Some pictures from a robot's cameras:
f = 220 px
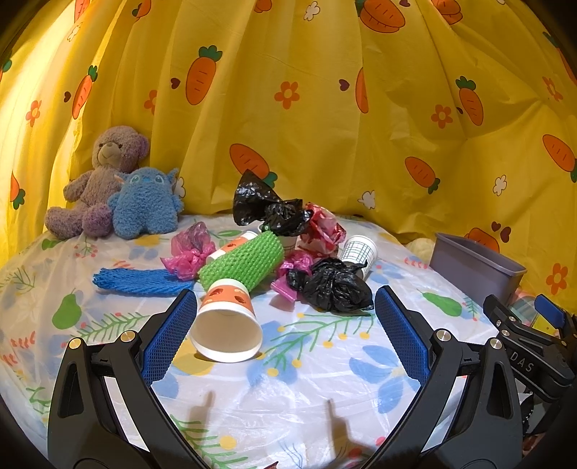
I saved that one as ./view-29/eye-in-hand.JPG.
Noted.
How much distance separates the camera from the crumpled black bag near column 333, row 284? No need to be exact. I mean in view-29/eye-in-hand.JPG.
The crumpled black bag near column 333, row 284 sits 28 cm from the camera.
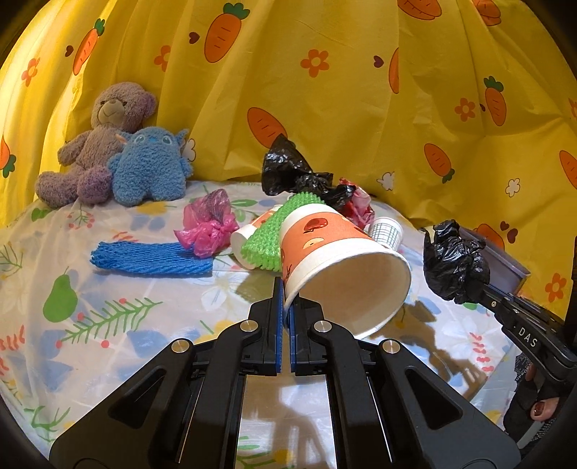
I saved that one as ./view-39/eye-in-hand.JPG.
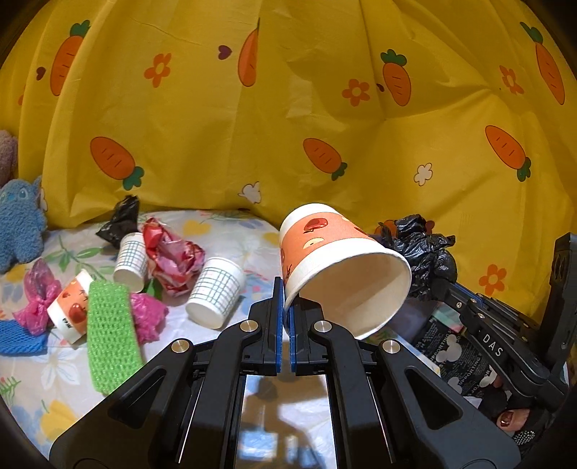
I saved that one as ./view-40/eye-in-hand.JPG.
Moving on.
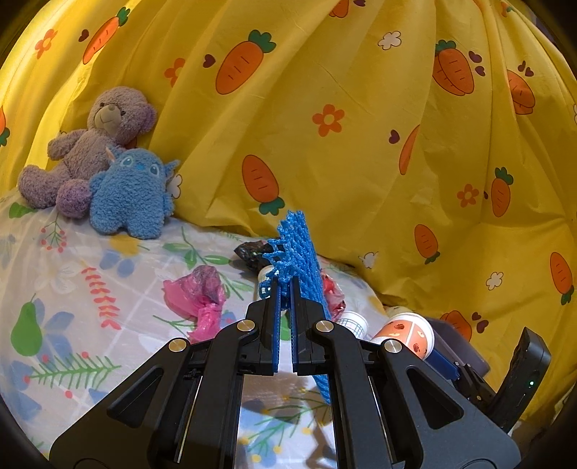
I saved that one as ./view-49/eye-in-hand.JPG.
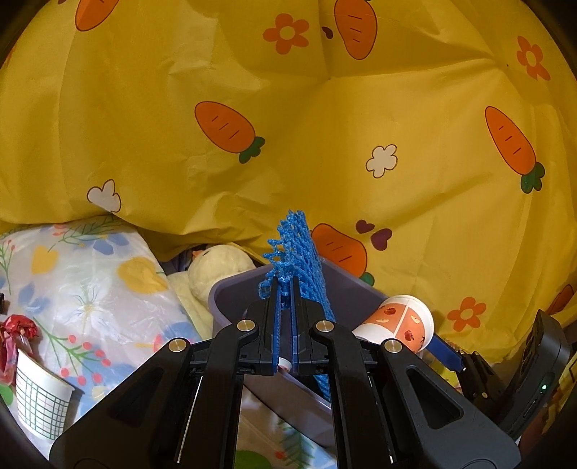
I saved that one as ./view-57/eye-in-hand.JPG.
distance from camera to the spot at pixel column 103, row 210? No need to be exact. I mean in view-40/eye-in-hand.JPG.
The spot at pixel column 103, row 210 is at a depth of 37 cm.
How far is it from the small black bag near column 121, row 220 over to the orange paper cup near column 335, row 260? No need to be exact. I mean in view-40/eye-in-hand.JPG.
Going straight from the small black bag near column 121, row 220 to the orange paper cup near column 335, row 260 covers 33 cm.
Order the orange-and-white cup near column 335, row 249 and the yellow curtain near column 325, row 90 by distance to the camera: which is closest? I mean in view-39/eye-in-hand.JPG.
Between the yellow curtain near column 325, row 90 and the orange-and-white cup near column 335, row 249, the nearer to the camera turns out to be the orange-and-white cup.
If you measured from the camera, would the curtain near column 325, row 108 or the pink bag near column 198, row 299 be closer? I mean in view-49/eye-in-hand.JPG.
Of the pink bag near column 198, row 299 and the curtain near column 325, row 108, the one nearer the lens is the pink bag.
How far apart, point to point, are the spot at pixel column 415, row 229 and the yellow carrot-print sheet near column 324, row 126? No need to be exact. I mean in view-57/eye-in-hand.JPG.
Between the spot at pixel column 415, row 229 and the yellow carrot-print sheet near column 324, row 126, the distance is 28 cm.
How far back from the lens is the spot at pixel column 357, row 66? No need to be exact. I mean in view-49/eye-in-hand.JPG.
The spot at pixel column 357, row 66 sits 41 cm from the camera.
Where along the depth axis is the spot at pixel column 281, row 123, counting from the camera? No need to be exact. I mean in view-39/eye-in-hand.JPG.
The camera is separated from the spot at pixel column 281, row 123 by 53 cm.
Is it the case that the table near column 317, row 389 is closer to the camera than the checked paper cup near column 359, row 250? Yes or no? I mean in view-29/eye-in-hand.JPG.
Yes.
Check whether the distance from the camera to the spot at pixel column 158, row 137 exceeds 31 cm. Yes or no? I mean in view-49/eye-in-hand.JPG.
Yes.
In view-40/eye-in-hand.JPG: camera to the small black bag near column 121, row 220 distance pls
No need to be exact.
In camera coordinates, the small black bag near column 121, row 220 has a depth of 27 cm.
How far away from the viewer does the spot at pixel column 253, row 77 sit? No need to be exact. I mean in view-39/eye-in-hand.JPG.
The spot at pixel column 253, row 77 is at a depth of 44 cm.
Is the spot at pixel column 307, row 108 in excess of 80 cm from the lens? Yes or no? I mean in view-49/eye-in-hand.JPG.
No.
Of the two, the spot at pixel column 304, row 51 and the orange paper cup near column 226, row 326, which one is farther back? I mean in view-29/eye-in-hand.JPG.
Of the spot at pixel column 304, row 51 and the orange paper cup near column 226, row 326, the more remote from the camera is the spot at pixel column 304, row 51.
